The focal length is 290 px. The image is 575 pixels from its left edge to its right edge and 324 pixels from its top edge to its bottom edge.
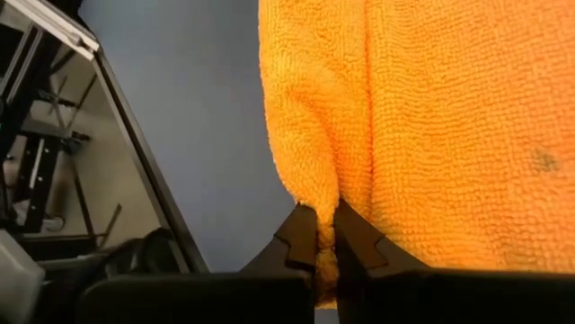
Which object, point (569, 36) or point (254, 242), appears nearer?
point (569, 36)

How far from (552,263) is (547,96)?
4.6cm

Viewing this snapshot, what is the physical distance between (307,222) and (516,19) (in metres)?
0.090

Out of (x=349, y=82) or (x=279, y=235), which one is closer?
(x=279, y=235)

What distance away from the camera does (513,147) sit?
0.086 metres

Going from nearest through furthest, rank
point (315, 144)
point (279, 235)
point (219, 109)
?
point (279, 235), point (315, 144), point (219, 109)

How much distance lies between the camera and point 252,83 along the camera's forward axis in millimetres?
157

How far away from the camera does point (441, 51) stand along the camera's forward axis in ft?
0.330

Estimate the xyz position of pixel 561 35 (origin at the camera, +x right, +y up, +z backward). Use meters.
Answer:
(0.079, 0.037, -0.083)

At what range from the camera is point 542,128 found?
8.2cm

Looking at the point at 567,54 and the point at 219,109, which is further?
the point at 219,109

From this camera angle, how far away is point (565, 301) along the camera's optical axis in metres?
0.034

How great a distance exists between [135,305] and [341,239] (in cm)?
5.6

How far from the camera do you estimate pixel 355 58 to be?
114mm

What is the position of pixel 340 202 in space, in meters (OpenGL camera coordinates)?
(0.019, -0.013, -0.100)

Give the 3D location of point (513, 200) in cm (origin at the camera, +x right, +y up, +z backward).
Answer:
(6.7, -1.1, -8.4)

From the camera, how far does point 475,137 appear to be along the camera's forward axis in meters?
0.092

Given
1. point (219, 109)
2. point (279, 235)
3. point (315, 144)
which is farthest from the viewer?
point (219, 109)

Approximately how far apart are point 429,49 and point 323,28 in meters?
0.041

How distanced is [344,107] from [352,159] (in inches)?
0.80

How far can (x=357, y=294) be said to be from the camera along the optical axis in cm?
7.0

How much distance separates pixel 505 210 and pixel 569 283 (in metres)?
0.059

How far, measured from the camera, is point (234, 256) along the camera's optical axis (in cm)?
13.9
